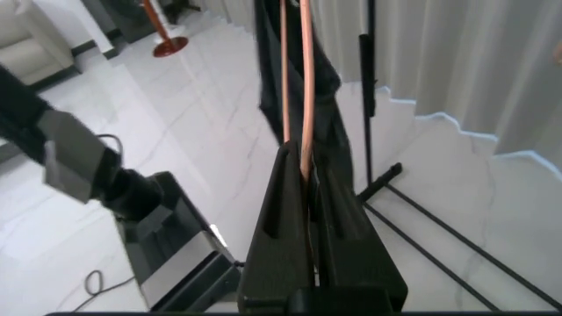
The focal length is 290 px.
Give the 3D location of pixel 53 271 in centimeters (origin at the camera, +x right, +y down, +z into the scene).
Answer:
(-113.4, 57.4, 141.0)

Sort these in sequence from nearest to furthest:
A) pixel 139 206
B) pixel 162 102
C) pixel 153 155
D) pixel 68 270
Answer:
pixel 139 206, pixel 68 270, pixel 153 155, pixel 162 102

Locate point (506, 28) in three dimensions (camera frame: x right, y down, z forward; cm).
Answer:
(82.4, -46.7, 101.1)

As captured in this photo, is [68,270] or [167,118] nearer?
[68,270]

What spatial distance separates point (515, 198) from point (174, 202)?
50.76 inches

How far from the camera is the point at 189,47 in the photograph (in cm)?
287.4

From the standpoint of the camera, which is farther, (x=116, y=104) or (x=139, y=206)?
(x=116, y=104)

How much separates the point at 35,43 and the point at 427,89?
12.345ft

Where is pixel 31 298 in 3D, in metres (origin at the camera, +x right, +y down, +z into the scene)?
(-1.188, 0.675, 1.347)

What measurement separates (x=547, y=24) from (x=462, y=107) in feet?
1.620

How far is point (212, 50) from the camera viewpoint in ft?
8.817

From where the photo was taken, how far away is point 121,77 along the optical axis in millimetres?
2896

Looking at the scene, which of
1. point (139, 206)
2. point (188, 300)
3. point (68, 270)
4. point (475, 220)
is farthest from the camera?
point (68, 270)

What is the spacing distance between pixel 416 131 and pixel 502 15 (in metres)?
0.614

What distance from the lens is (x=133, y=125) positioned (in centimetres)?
223.7

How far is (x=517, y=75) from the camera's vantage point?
1.078m

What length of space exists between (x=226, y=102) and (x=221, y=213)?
94.2 centimetres

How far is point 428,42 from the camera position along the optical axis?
4.201 ft

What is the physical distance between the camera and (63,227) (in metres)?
1.595

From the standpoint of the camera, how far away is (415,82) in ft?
5.016

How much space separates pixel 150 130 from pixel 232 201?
3.454ft

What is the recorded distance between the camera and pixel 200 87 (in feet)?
7.564

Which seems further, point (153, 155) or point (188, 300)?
point (153, 155)
